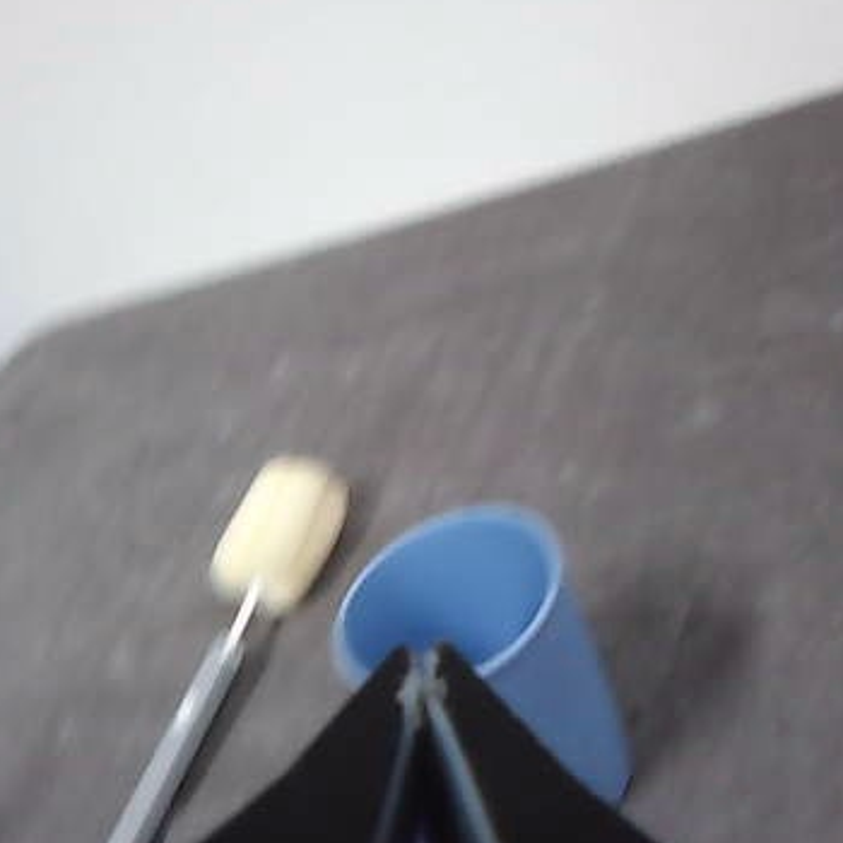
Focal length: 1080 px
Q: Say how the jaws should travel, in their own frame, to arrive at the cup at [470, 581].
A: 1.8cm right, 11.4cm down, 24.4cm forward
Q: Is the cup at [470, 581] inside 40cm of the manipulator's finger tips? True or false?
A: True
